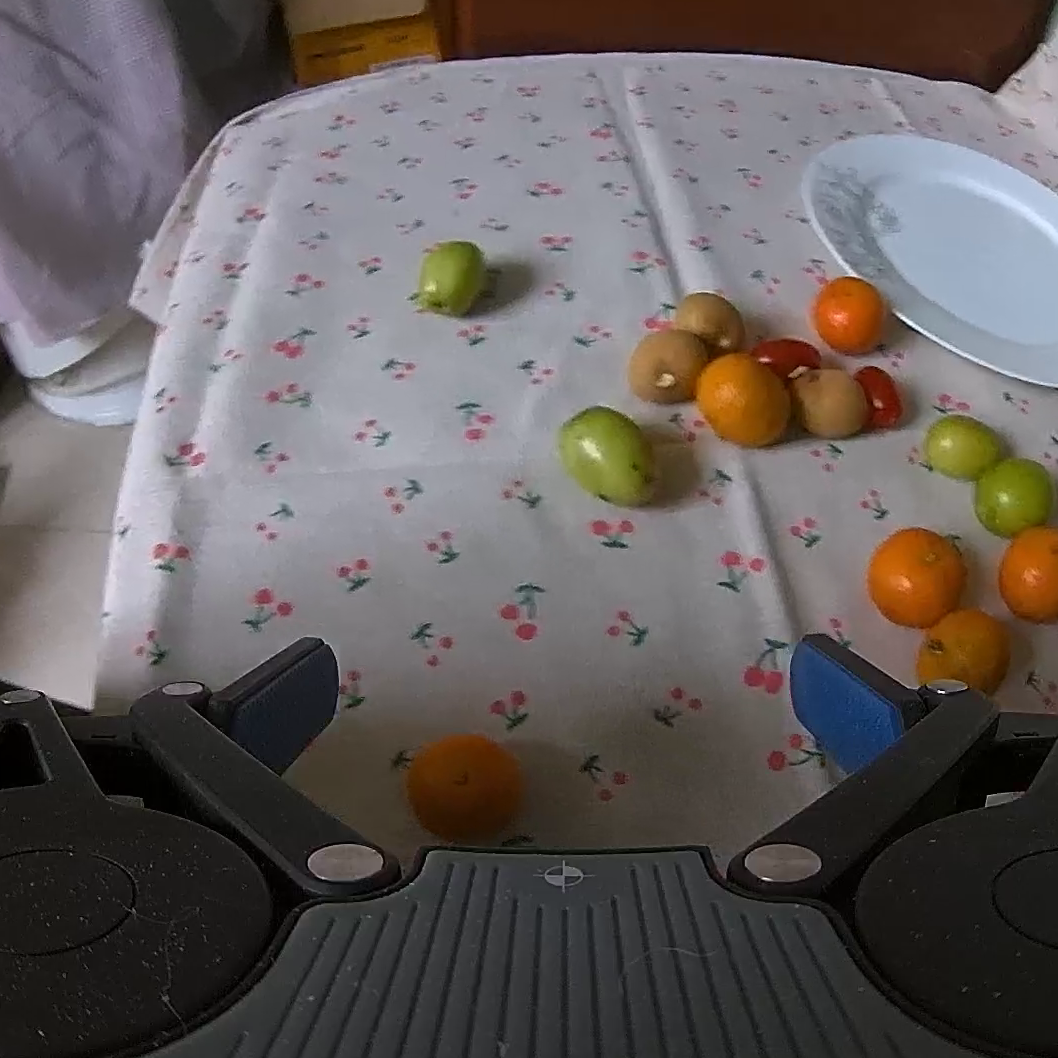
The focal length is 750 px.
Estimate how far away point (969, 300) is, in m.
0.32
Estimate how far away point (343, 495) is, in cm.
25.0
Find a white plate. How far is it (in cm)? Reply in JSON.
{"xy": [978, 254], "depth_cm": 33.8}
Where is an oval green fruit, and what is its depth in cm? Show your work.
Position in the image: (606, 453)
Opposite edges: (560, 430), (654, 477)
Span in the image = √((654 − 560)² + (477 − 430)²) = 105 px
Actual span ≈ 3.4 cm
Distance from the camera = focal length × actual span / span in the image = 750 × 3.4 / 105 = 24.3 cm
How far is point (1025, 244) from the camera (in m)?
0.35
